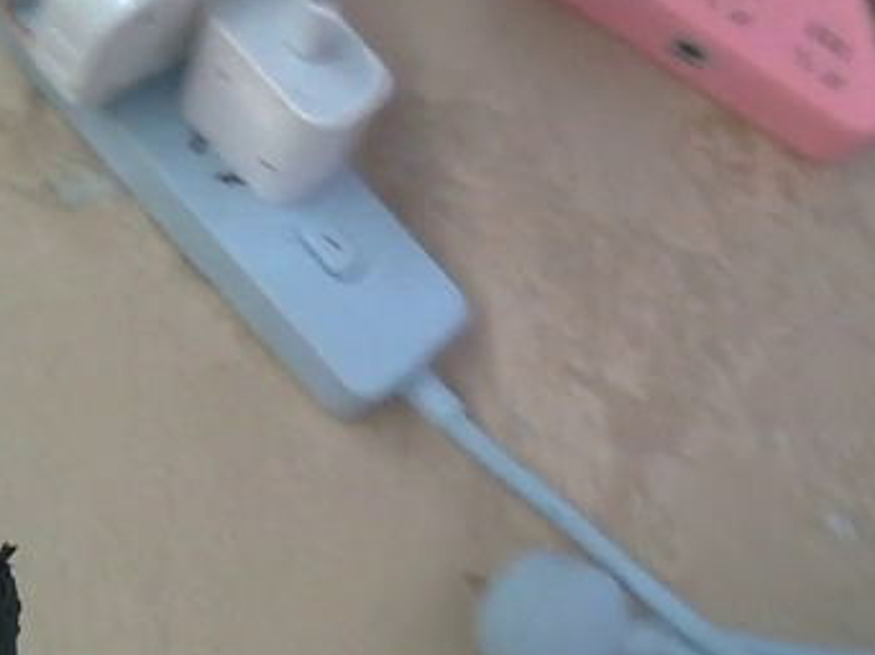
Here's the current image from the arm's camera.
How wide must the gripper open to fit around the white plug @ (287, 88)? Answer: About 0.047m, judging by the image.
